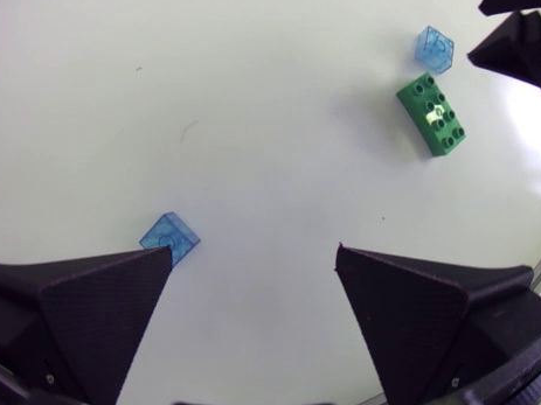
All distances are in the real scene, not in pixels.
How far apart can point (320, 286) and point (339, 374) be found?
99mm

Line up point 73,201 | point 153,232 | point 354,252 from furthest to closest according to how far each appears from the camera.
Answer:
point 73,201
point 153,232
point 354,252

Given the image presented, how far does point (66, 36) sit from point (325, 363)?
42.8cm

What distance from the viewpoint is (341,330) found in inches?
7.96

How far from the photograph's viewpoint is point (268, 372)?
0.205 meters

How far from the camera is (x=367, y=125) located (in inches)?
7.51

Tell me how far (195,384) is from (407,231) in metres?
0.238

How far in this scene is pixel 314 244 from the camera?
0.197 meters

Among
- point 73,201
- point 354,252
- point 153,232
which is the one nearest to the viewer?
point 354,252

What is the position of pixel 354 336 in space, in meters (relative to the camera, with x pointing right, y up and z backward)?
(0.074, -0.117, -0.202)

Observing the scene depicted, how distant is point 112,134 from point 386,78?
0.235 m

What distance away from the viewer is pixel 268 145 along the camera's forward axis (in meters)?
0.192

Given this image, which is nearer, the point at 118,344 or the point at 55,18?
the point at 118,344

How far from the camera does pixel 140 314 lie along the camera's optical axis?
0.265 ft

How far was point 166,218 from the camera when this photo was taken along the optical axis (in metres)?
0.174

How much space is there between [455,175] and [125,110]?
291 millimetres

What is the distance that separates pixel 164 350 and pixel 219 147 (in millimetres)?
190

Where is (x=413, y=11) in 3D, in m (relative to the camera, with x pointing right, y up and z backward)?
(0.146, 0.183, -0.182)

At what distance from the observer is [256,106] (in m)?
0.190

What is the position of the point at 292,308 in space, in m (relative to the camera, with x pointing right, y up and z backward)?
(0.019, -0.085, -0.201)

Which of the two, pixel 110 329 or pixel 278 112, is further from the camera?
pixel 278 112

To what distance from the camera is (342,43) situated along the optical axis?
7.33 inches

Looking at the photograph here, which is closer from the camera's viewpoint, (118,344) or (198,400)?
(118,344)
